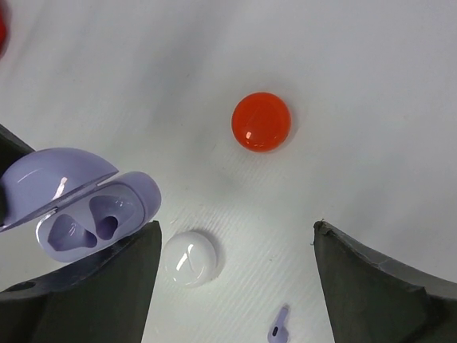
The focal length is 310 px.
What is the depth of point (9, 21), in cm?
34.5
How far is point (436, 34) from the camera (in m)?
0.237
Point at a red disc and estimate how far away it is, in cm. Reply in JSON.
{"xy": [261, 117], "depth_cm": 25.5}
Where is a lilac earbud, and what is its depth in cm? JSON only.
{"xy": [278, 334], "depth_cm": 25.2}
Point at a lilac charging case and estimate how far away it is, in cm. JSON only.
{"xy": [52, 183], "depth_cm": 9.1}
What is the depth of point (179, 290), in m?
0.287
